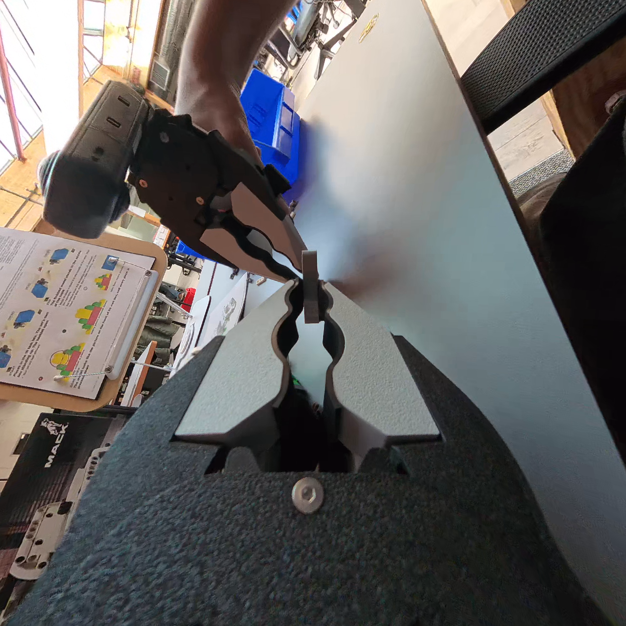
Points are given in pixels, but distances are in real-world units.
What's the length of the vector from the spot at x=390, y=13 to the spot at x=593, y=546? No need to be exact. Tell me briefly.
approx 50 cm

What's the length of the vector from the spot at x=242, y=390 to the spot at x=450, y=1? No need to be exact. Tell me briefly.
approx 253 cm

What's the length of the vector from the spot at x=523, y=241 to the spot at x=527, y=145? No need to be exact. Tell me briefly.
approx 111 cm

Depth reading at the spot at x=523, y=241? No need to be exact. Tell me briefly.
Roughly 12 cm from the viewpoint.

